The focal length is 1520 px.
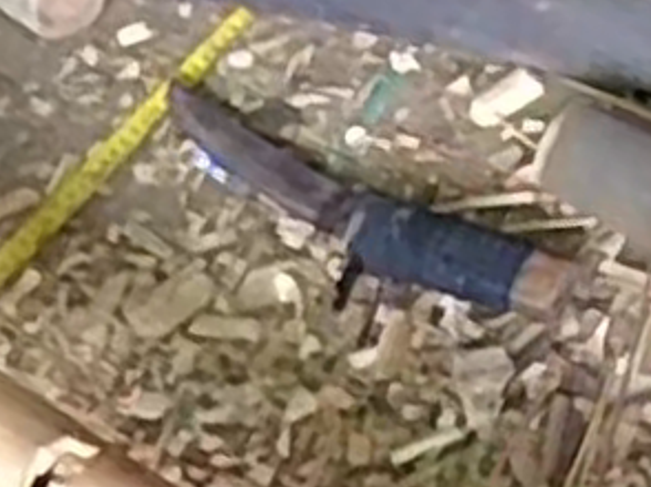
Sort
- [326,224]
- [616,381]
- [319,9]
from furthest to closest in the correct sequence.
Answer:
[319,9] → [326,224] → [616,381]

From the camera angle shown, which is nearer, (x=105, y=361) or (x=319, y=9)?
(x=105, y=361)

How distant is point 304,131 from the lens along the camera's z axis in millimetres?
899

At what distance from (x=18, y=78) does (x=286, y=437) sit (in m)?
0.338

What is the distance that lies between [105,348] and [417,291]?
17.0 centimetres

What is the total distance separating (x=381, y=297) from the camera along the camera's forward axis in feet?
2.659

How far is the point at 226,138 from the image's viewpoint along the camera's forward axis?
0.894 metres

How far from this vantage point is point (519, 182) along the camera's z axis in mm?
834

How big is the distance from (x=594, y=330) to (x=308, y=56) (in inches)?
10.72

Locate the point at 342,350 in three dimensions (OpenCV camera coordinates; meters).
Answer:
(0.009, 0.056, 0.799)

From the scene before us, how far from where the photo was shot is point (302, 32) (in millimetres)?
946

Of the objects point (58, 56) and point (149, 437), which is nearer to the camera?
point (149, 437)

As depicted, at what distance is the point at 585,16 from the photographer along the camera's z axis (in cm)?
83.3

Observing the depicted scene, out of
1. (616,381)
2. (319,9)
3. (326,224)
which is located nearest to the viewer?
(616,381)

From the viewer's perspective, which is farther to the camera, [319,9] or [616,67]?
[319,9]

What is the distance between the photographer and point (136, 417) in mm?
798

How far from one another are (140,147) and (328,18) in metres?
0.138

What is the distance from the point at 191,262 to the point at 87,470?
0.228 metres

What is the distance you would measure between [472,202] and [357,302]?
3.46 inches

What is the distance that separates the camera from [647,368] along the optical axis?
2.484 ft

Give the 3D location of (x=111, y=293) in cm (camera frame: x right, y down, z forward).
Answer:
(-11.7, 2.7, 85.0)

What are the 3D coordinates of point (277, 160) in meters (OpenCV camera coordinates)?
(-0.027, -0.048, 0.876)

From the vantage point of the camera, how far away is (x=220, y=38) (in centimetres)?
95.5
